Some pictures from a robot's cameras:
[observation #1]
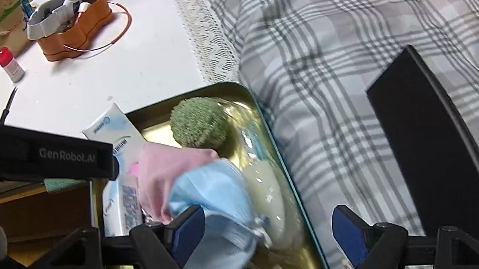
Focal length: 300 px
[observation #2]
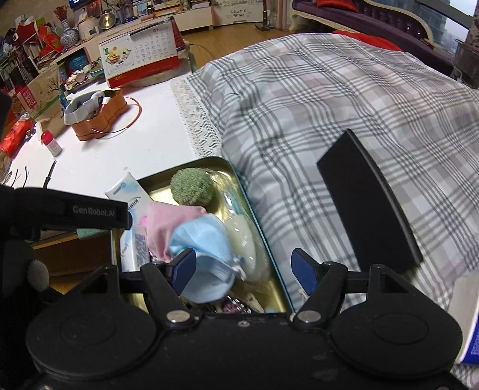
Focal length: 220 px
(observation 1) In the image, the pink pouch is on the left.
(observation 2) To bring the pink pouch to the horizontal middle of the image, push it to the right.
